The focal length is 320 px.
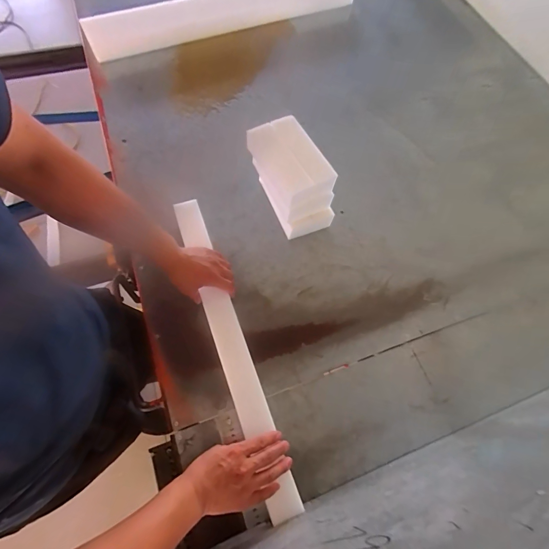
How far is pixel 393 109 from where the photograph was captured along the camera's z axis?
905mm

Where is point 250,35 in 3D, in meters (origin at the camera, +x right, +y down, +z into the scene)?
(-0.073, -0.727, 0.983)

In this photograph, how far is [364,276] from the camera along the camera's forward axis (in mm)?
723

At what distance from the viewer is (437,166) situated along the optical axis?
0.94 m

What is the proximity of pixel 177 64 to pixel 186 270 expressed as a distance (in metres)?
0.67

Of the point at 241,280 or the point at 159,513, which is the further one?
the point at 241,280

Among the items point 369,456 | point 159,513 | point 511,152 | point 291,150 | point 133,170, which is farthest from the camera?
point 511,152

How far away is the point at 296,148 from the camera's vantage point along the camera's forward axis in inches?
25.99

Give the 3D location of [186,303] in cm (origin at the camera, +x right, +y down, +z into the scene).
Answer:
(-18.1, 6.1, 66.6)

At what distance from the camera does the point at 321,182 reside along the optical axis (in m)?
0.64

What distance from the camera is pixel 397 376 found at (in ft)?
2.14

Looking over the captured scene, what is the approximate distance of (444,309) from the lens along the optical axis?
0.71 metres

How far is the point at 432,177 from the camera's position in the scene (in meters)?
0.95

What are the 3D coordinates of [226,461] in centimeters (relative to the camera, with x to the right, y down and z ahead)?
(-7.0, 27.3, 47.3)

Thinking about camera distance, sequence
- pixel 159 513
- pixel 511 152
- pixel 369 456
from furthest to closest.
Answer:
pixel 511 152 > pixel 369 456 > pixel 159 513

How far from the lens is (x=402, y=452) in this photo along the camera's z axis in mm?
590

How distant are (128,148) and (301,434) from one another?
77.0 centimetres

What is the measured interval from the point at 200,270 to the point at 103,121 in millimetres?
553

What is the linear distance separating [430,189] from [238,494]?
910 mm

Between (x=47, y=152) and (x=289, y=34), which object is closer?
(x=47, y=152)

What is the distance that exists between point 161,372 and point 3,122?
17.88 inches

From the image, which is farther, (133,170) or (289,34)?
(289,34)

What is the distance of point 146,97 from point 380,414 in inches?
38.13
